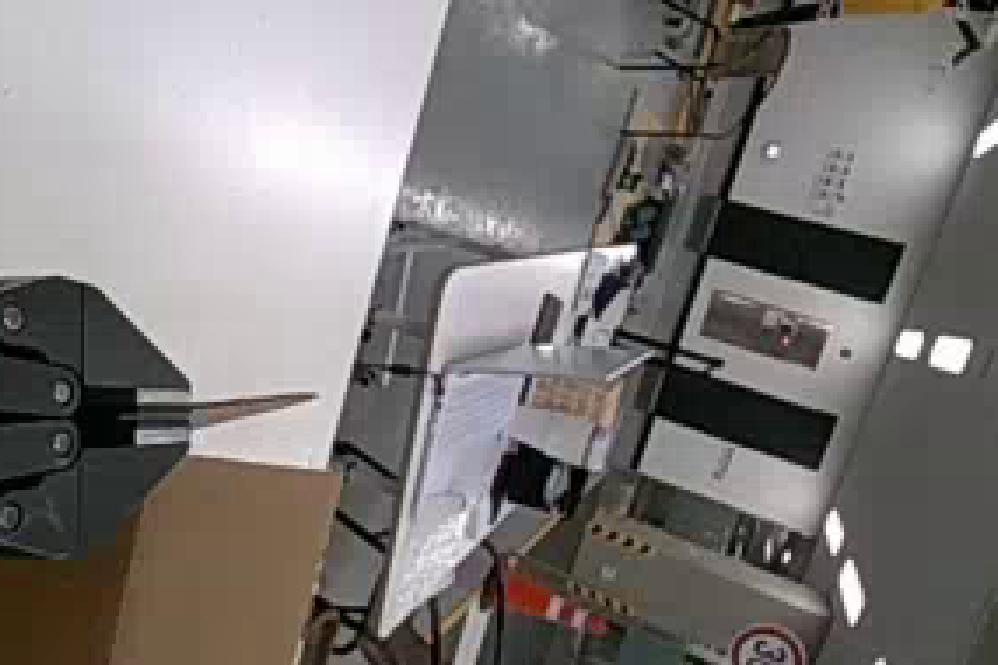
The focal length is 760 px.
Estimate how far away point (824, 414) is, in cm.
958.9
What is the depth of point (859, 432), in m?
9.435
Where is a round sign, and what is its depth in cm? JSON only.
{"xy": [768, 656], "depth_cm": 463.3}
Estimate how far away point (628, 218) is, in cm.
492.4
